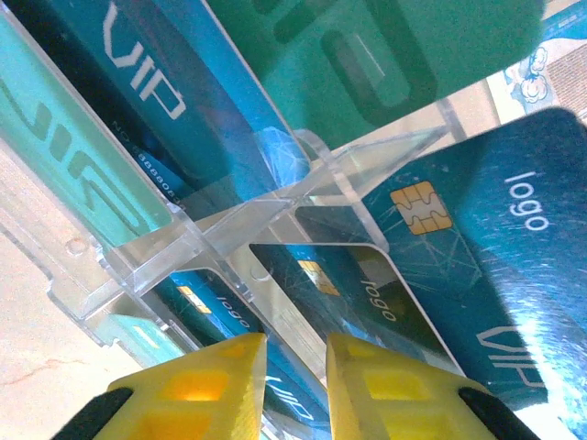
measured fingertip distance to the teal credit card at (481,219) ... 55 mm
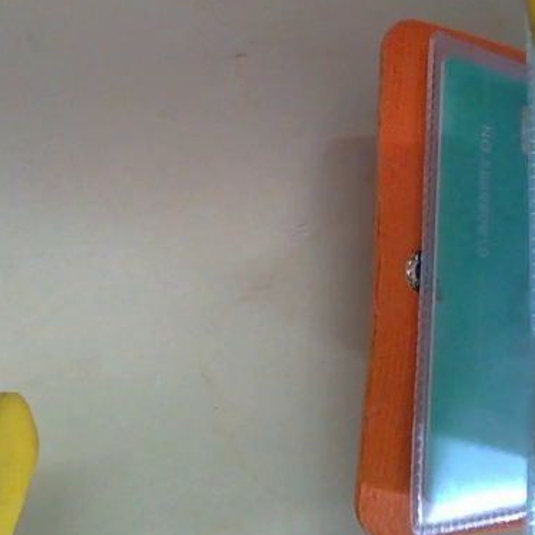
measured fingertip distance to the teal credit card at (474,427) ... 32 mm
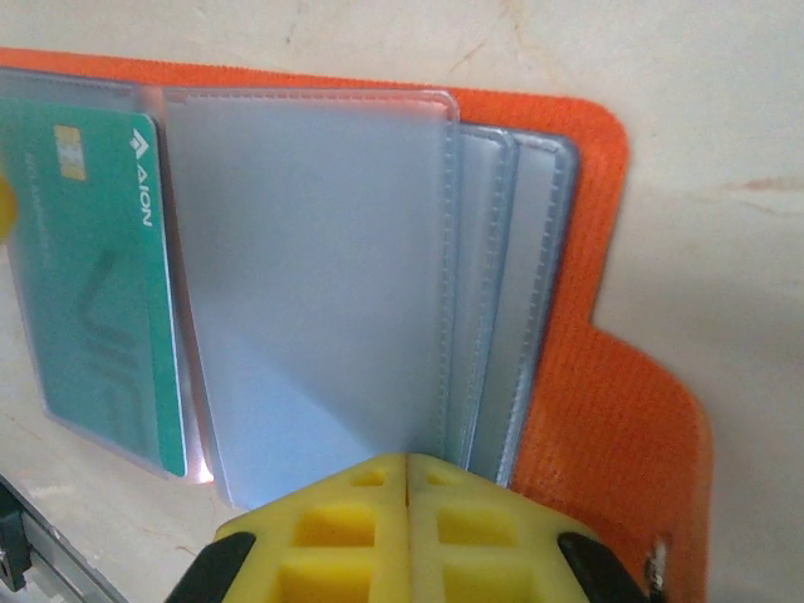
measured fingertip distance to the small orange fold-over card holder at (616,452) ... 38 mm
